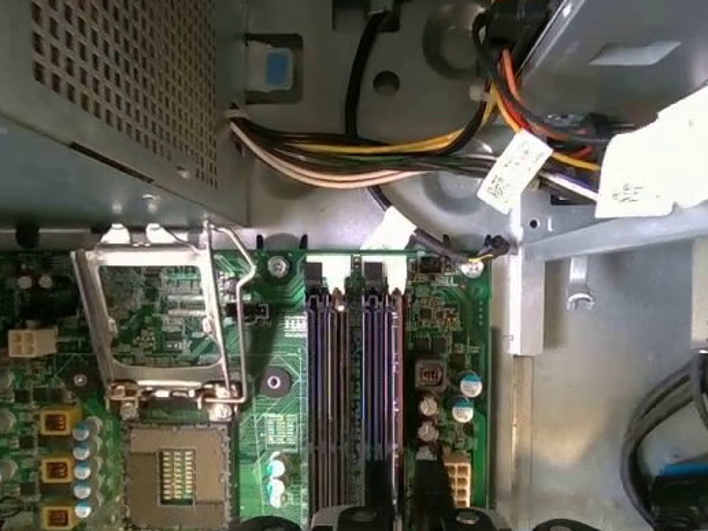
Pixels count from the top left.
[request] The CPU socket seen at 175,465 — how wide is it in reality?
[reply] 4 cm
[request] How far away does the CPU socket seen at 175,465 sit from the point where this was shot?
[reply] 21 cm
